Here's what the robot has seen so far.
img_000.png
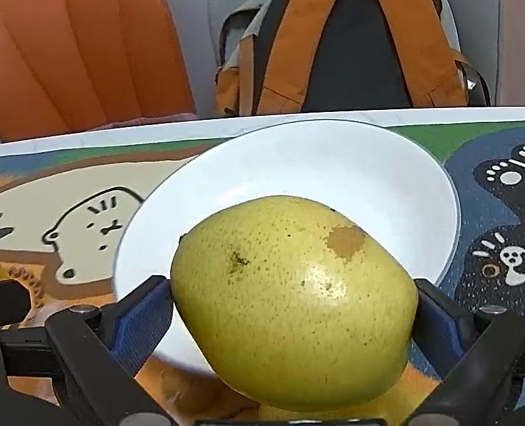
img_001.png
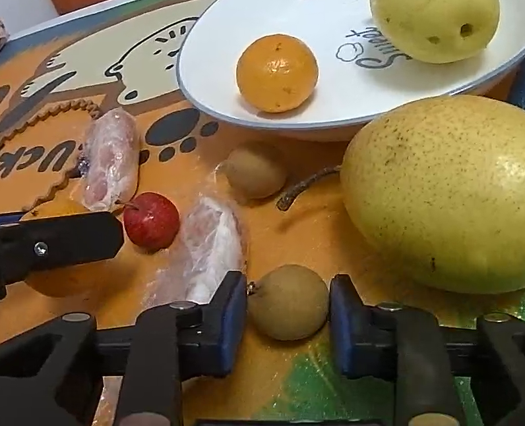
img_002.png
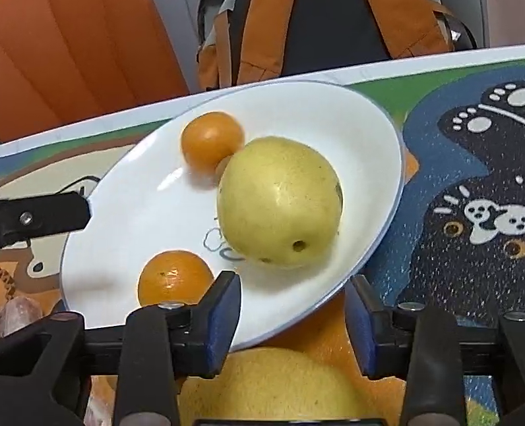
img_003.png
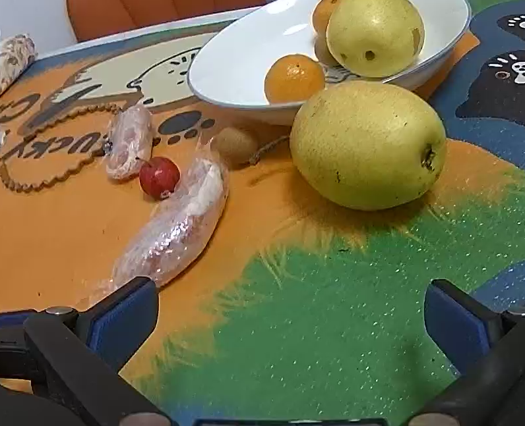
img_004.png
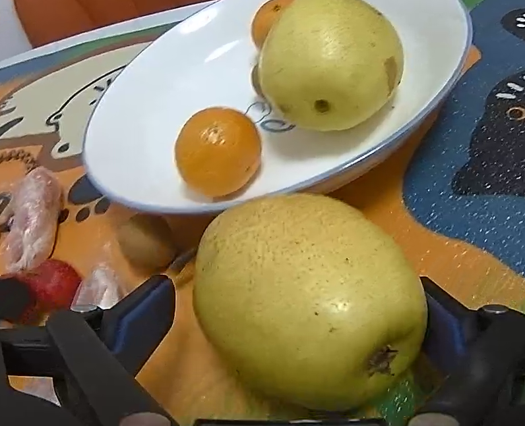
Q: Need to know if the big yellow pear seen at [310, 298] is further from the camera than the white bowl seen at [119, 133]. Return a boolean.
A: False
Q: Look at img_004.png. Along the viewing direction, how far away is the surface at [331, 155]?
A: 22.3 cm.
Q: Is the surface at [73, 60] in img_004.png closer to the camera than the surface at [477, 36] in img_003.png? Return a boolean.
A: False
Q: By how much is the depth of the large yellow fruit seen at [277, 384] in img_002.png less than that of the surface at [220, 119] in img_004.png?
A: 5.3 cm.
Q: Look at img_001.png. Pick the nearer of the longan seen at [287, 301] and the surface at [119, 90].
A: The longan seen at [287, 301].
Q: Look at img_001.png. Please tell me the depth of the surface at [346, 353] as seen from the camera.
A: 10.1 cm.
